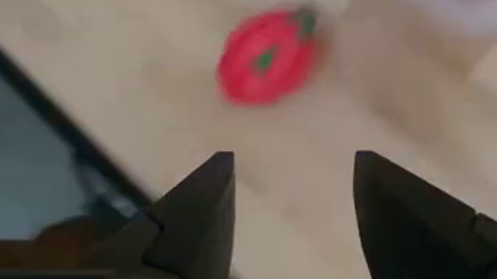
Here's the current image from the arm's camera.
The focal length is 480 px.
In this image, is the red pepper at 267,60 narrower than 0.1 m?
Yes.

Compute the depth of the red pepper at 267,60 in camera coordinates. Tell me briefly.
It's about 0.257 m away.

